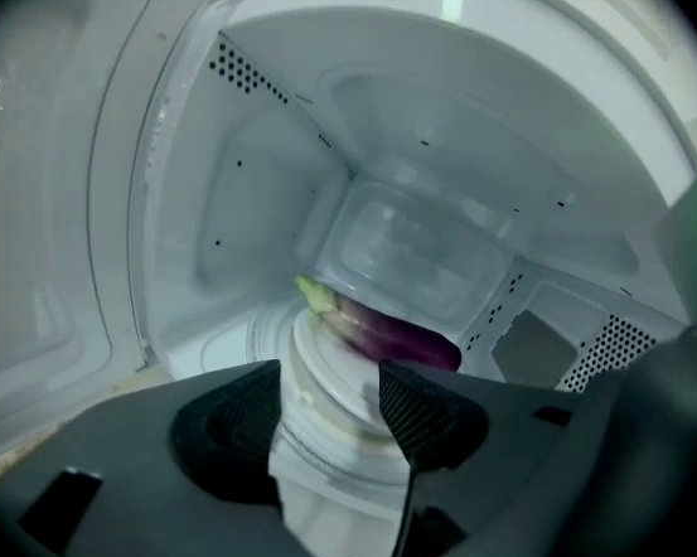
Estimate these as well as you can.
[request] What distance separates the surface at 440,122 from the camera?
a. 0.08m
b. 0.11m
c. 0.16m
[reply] b
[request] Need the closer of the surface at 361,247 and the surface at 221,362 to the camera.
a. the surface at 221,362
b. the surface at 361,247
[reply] a
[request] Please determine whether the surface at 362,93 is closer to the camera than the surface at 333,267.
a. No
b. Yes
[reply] b
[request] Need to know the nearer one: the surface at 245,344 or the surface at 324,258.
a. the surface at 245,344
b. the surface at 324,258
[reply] a
